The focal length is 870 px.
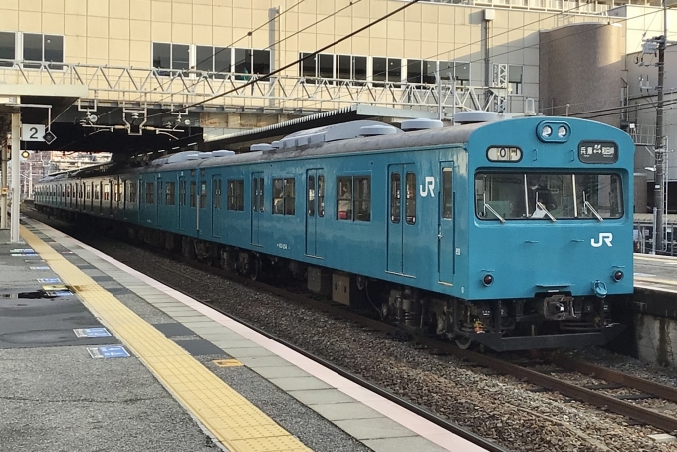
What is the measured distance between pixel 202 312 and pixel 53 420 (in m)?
5.24

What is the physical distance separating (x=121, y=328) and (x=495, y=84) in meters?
27.0

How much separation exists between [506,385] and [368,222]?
3616 millimetres

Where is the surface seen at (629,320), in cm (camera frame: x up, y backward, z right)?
(-120, -1110, 372)

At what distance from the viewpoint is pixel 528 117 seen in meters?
9.88

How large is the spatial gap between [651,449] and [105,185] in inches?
1215

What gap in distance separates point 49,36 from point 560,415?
3330 cm

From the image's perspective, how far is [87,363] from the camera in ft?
25.9

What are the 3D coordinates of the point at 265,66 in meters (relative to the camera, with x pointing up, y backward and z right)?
(7.12, -38.72, -3.26)

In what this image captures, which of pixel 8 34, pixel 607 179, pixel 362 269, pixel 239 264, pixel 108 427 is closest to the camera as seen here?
pixel 108 427

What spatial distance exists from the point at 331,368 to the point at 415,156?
9.82 feet

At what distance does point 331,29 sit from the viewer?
40.8 m

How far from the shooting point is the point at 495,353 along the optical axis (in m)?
10.6

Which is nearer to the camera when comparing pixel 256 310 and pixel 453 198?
pixel 453 198

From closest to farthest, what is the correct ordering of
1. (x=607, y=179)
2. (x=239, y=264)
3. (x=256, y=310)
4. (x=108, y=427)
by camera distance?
(x=108, y=427)
(x=607, y=179)
(x=256, y=310)
(x=239, y=264)

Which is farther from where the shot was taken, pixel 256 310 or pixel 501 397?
pixel 256 310

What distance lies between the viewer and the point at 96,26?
36.6m

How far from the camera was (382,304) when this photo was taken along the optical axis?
41.4 feet

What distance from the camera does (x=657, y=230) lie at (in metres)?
28.6

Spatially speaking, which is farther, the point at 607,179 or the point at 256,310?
the point at 256,310

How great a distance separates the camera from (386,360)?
34.0ft

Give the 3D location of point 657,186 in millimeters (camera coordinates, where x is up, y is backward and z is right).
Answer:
(1321, -29203, 10722)

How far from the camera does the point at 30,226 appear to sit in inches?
1345
